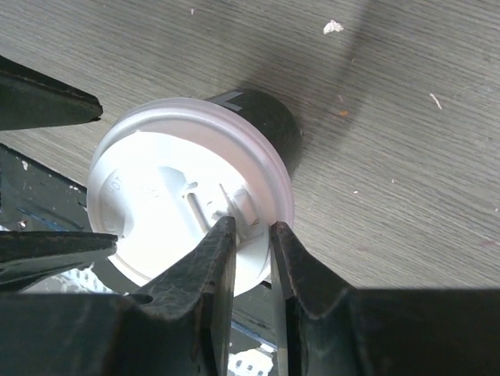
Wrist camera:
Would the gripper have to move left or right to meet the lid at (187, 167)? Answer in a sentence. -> Relative to my fingers, the lid at (187, 167) is on my left.
